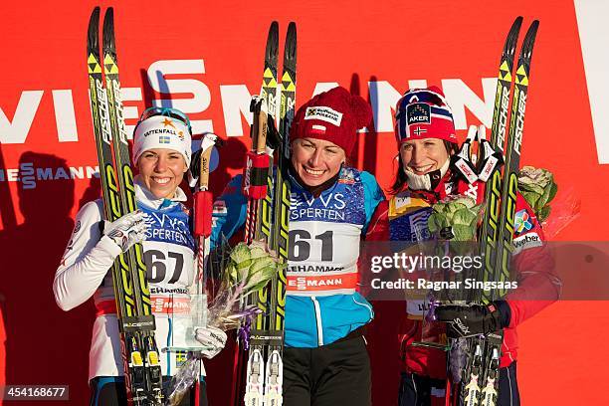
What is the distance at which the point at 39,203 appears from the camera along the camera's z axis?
30.8ft

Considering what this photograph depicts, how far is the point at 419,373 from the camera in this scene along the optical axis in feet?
24.2

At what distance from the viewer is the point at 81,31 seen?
9312mm

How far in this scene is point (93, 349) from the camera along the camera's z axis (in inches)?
278

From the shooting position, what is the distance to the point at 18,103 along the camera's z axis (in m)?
9.32

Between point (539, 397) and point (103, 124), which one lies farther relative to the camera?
point (539, 397)

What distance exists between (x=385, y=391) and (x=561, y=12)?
7.25ft

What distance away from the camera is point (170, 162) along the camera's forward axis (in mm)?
7176

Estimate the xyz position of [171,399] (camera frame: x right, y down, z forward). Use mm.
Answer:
(-521, 771, 6949)

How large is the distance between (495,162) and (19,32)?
3.12m

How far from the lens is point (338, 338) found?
732 cm

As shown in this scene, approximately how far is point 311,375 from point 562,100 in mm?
2692

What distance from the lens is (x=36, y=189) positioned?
30.8 feet

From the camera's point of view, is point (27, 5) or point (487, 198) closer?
point (487, 198)

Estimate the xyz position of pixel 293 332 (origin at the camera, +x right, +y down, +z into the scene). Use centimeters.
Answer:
(-5, 54, 734)

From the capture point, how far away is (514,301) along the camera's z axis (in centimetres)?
711

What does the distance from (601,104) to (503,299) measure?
7.74ft

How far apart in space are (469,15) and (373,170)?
3.16ft

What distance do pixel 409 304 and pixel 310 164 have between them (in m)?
0.75

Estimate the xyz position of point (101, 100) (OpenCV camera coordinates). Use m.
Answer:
(-0.85, -0.43, 7.42)

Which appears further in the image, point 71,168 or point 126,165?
point 71,168
